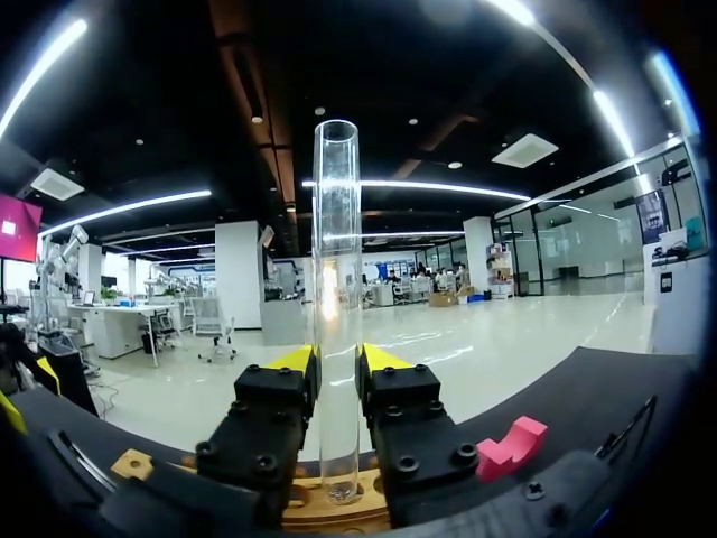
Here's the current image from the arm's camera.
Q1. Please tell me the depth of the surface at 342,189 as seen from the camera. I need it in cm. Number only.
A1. 9.7

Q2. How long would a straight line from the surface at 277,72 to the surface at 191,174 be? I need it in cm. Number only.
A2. 218.9

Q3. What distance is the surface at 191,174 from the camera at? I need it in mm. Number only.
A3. 2985

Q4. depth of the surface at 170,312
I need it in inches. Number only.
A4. 121.8

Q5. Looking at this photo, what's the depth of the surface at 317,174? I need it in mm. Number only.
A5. 99

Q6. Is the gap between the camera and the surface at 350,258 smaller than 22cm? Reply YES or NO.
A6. YES

